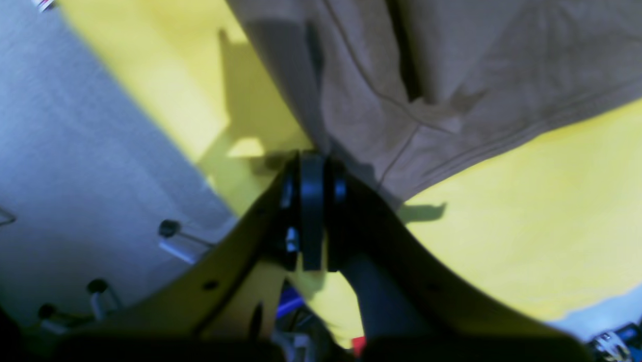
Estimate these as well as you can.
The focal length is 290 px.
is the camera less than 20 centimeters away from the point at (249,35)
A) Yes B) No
A) Yes
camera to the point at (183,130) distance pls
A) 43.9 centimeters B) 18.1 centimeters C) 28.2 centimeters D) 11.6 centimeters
D) 11.6 centimeters
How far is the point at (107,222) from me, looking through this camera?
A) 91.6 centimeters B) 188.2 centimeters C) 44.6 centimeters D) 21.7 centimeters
A) 91.6 centimeters
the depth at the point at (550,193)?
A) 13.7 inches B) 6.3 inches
B) 6.3 inches
